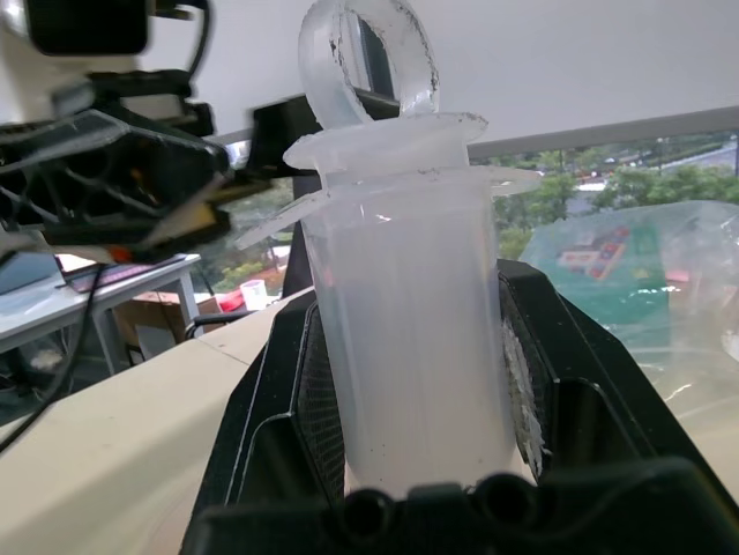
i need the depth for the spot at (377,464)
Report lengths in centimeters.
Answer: 8.2 cm
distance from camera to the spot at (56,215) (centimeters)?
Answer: 11.0 cm
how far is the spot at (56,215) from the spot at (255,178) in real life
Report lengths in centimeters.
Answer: 5.8 cm
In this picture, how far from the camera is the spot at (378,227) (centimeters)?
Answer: 7.3 cm
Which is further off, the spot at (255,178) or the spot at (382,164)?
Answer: The spot at (255,178)
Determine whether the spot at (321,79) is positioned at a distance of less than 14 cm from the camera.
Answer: Yes
